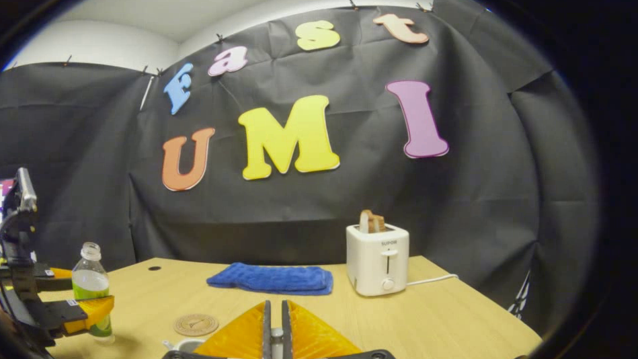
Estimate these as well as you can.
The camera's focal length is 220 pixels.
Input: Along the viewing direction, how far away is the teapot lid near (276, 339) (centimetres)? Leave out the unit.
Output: 7.9
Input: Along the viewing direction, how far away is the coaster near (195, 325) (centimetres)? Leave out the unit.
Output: 26.6
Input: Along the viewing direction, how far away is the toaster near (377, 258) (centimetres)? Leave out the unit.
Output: 41.6
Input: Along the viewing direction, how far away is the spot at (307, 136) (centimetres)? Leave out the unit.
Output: 72.0
